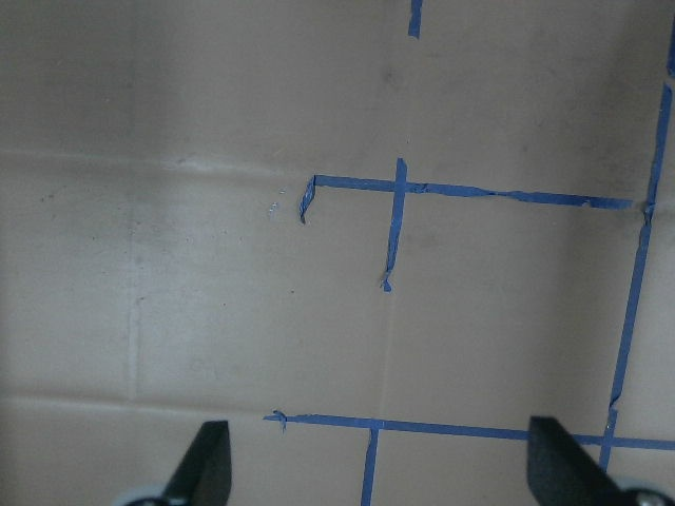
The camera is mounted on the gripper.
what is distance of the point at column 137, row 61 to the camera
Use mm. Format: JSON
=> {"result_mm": 448}
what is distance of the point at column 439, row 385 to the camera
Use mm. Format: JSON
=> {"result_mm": 497}
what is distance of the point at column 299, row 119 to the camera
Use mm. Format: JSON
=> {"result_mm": 456}
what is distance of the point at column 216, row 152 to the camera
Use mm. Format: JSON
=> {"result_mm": 461}
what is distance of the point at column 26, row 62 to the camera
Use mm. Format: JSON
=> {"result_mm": 448}
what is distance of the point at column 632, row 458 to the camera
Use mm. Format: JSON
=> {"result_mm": 508}
